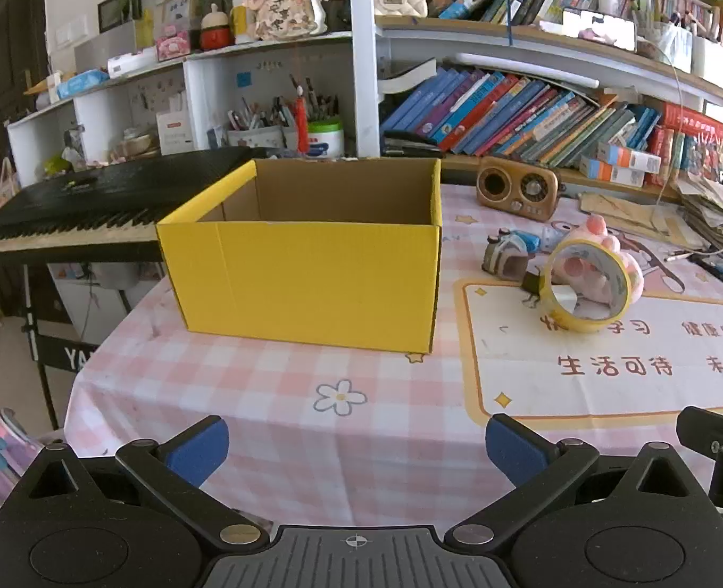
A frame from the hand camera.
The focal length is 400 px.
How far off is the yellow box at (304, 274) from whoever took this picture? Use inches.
It's roughly 12.1 in from the lens.

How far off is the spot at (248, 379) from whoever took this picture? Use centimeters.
The spot at (248, 379) sits about 31.5 cm away.

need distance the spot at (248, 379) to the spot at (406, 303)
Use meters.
roughly 0.143 m

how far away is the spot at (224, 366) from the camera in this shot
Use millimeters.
Maybe 328 mm.

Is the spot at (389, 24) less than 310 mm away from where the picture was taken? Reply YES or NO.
NO

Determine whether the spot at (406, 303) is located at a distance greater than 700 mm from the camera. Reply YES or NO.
NO

